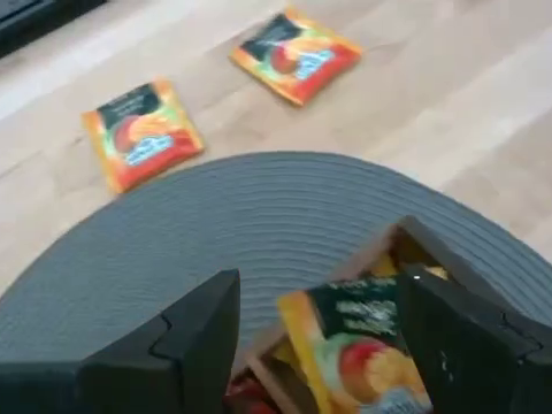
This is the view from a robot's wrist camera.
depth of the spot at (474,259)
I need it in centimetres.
19.8 cm

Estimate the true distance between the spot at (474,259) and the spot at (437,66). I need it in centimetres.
13.8 cm

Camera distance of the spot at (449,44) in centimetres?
26.2 cm

